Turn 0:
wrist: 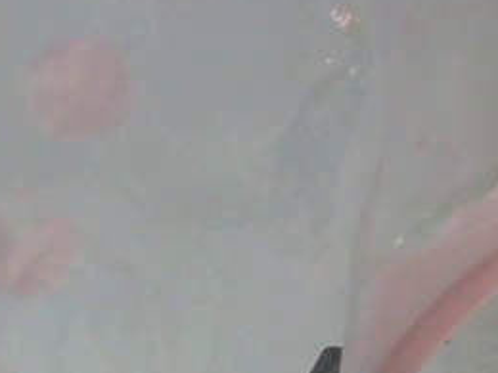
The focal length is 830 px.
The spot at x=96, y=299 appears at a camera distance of 11 inches.
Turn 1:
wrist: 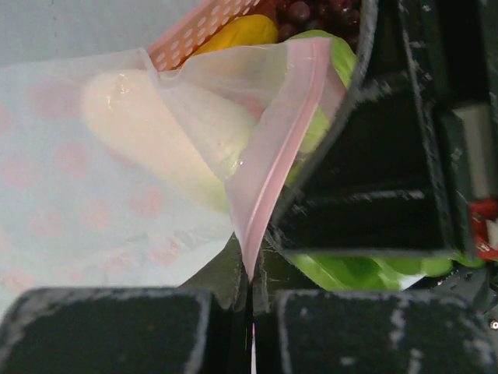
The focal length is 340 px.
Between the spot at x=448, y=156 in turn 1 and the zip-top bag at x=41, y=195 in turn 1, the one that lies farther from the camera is the zip-top bag at x=41, y=195 in turn 1.
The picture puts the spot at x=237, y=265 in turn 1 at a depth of 4 inches.
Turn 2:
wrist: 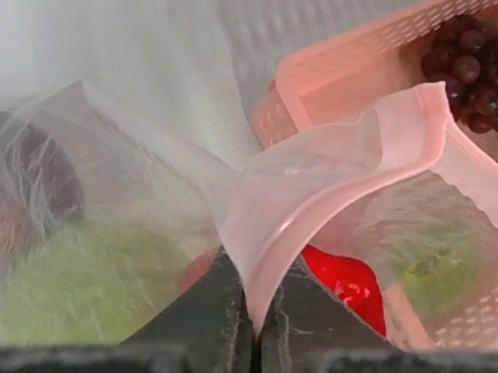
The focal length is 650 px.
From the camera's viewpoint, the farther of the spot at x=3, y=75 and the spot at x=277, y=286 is the spot at x=3, y=75.
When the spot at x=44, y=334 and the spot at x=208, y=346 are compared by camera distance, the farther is the spot at x=44, y=334.
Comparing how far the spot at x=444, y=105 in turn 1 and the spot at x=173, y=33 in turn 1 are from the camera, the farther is the spot at x=173, y=33 in turn 1.
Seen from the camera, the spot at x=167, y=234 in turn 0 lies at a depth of 12 inches.
